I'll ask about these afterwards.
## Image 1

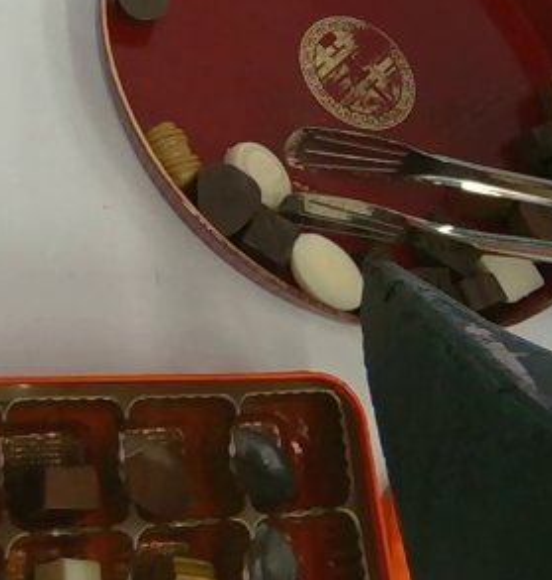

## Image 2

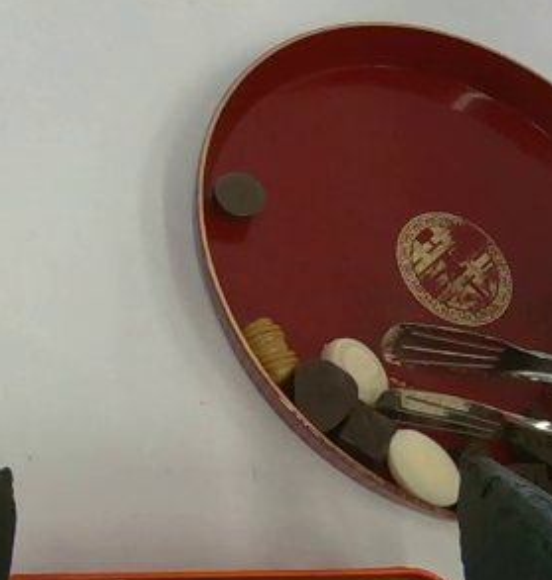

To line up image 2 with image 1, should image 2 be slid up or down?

Up

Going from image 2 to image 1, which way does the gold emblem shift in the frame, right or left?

Left

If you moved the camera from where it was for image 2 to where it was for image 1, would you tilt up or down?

Down

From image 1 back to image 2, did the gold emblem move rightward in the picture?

Yes

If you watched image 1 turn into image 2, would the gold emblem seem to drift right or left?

Right

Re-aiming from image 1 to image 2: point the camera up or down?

Up

